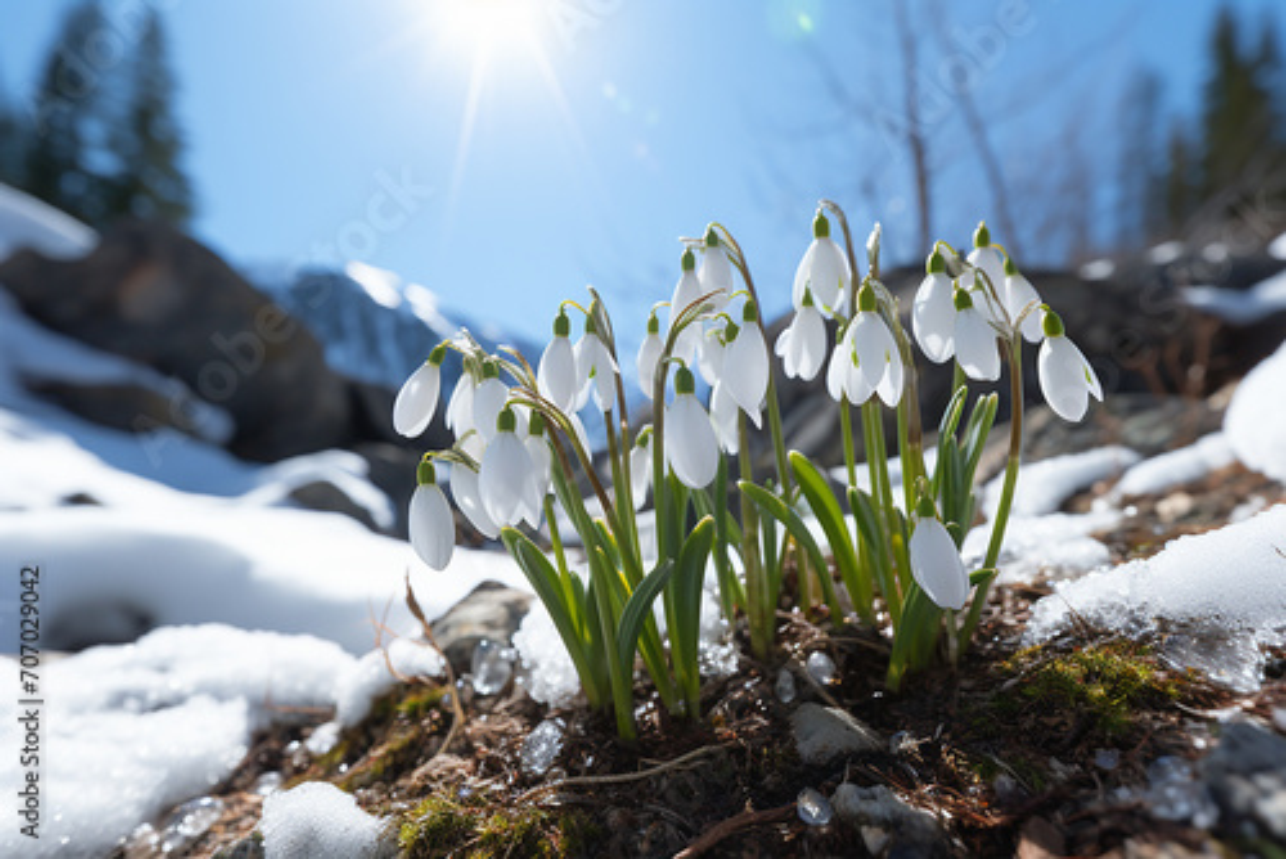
Along whichever side is longest, how long is the pebble located at 832,734 (centimetres)? Leave out the unit. -> 2.2
